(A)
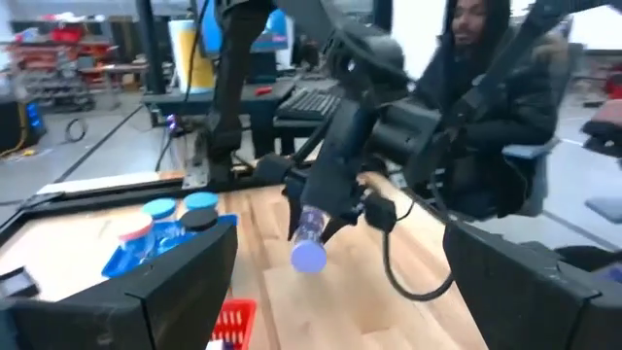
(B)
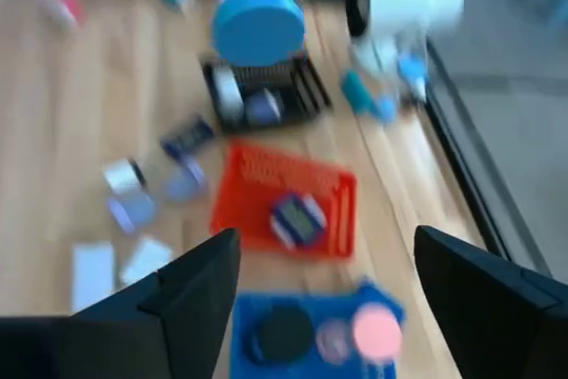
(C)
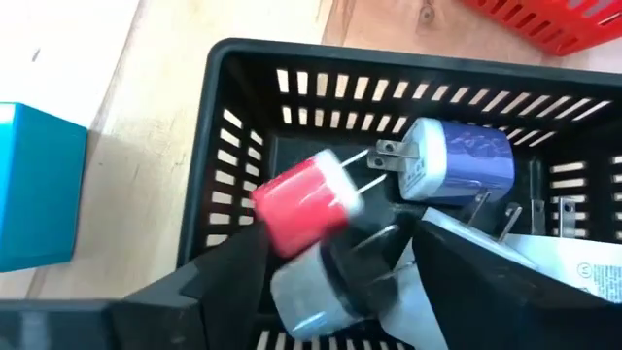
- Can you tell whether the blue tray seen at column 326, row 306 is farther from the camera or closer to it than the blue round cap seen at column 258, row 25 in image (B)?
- Farther.
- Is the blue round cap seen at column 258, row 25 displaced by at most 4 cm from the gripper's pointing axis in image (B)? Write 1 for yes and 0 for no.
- 0
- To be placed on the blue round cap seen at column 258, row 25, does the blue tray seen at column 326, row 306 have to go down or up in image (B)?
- Up.
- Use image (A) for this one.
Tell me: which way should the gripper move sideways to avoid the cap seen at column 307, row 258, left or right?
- Right.
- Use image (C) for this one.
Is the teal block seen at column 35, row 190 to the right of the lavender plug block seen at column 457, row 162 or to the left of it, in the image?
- Left.
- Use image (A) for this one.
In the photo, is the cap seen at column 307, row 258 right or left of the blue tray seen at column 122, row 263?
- Right.
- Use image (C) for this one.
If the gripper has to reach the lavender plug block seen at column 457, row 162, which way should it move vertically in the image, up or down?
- Up.
